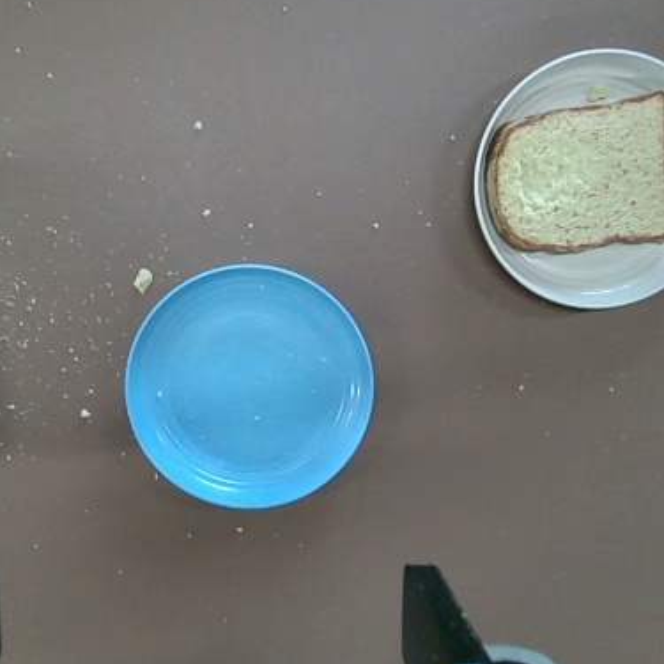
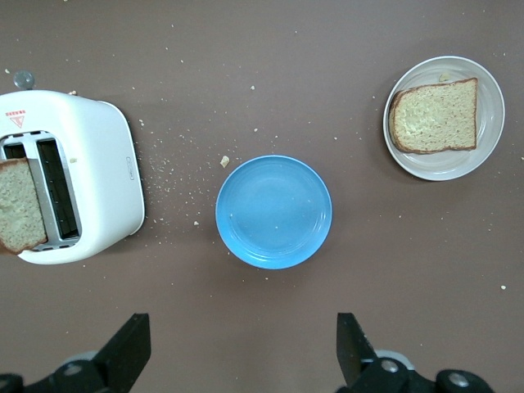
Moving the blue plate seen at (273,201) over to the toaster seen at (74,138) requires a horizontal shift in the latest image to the left.
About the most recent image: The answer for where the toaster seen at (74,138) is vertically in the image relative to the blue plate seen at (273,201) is up.
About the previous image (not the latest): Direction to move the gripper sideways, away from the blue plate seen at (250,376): left.
